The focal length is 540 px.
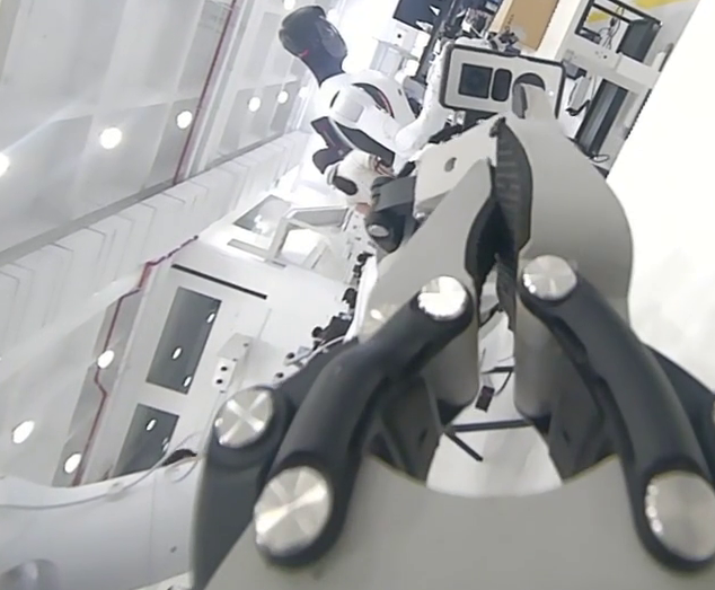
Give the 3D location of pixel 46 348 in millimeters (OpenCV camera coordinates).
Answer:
(-2266, 301, 5003)

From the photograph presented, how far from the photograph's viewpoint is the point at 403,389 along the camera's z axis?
0.273ft

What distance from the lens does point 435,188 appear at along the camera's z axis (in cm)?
16.4

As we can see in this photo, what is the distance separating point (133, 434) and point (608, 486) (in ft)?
22.443

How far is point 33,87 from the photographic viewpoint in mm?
3865

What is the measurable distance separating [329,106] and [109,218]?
3718mm

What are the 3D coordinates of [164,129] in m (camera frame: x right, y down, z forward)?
(-1.737, -1.611, 5.262)

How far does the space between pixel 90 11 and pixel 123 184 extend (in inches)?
64.66

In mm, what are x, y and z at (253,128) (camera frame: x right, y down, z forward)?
(-1092, -1900, 5993)

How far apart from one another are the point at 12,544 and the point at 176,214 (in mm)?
5253

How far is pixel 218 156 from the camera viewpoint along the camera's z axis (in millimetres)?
5858

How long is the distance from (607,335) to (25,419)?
6079 millimetres

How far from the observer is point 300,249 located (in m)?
5.918

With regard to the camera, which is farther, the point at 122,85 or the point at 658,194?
the point at 122,85

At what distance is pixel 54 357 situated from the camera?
5.433 m

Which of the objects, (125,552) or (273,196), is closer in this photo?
(125,552)

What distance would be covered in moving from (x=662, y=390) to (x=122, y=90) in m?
5.170

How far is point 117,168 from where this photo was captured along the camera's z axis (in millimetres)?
5038

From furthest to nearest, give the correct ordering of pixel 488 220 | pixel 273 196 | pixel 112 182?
pixel 273 196
pixel 112 182
pixel 488 220

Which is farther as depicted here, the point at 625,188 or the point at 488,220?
the point at 625,188

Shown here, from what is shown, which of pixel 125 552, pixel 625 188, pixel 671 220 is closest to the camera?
pixel 671 220

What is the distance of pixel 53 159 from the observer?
4.375 metres

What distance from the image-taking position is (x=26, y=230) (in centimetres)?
456.1
